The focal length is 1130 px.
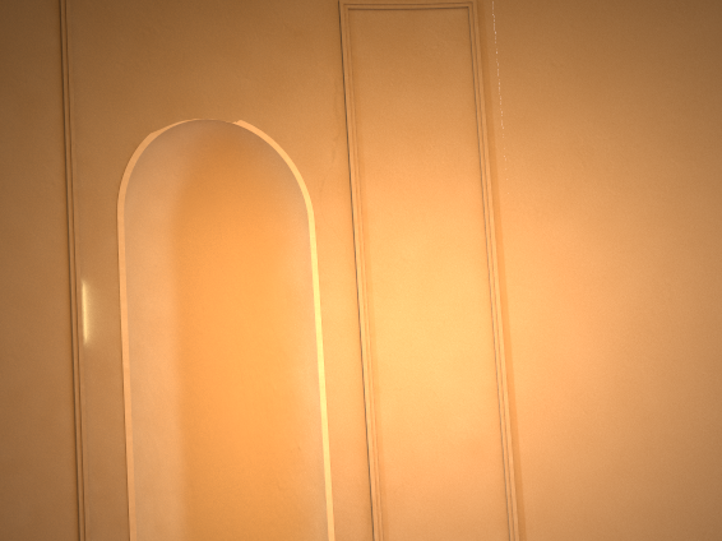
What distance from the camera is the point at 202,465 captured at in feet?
18.4

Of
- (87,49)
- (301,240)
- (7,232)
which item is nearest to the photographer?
(7,232)

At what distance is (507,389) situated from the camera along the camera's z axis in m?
5.50

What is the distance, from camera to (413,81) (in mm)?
5795

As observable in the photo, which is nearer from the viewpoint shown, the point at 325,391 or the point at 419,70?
the point at 325,391

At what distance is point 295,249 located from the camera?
5.68 metres

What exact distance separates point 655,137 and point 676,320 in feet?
3.04

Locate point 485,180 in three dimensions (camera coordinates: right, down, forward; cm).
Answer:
(62, -45, 570)

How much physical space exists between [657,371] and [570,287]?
0.59 meters

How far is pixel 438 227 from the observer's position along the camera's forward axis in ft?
18.6

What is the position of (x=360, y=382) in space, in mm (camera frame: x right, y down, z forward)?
(-3, 541, 5461)

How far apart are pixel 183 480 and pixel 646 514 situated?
7.42 feet

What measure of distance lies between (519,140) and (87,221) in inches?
85.2

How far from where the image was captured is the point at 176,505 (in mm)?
5489

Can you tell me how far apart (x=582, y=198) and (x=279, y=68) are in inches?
64.3

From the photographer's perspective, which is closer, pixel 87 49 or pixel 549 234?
pixel 87 49

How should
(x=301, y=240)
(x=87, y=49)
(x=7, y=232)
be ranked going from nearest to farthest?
(x=7, y=232), (x=87, y=49), (x=301, y=240)

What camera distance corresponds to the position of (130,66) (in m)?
5.37

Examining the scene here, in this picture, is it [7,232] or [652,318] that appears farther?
[652,318]

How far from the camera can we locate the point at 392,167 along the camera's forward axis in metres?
5.69

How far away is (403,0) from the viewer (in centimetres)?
584

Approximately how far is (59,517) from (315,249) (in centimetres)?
174

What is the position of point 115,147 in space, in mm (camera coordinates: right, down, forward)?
(-1119, -558, 5251)
